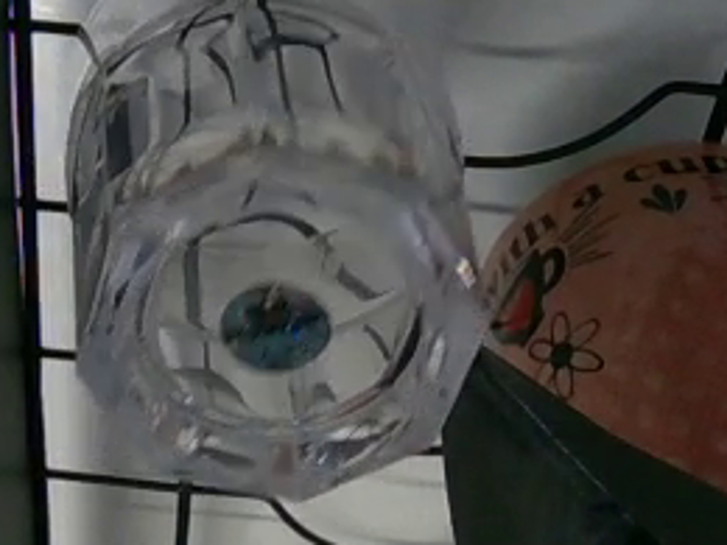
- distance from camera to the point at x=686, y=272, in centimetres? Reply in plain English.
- The estimated depth of the point at x=686, y=272 from the camera is 17.4 cm.
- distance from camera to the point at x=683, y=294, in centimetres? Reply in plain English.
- The estimated depth of the point at x=683, y=294 from the camera is 17.1 cm.
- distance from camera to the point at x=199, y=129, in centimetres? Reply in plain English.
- The estimated depth of the point at x=199, y=129 from the camera is 11.7 cm.
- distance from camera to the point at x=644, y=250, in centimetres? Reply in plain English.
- The estimated depth of the point at x=644, y=250 from the camera is 18.0 cm.
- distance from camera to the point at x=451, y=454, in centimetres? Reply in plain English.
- The estimated depth of the point at x=451, y=454 from the camera is 14.2 cm.
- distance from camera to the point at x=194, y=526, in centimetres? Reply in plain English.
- The estimated depth of the point at x=194, y=526 from the camera is 26.5 cm.
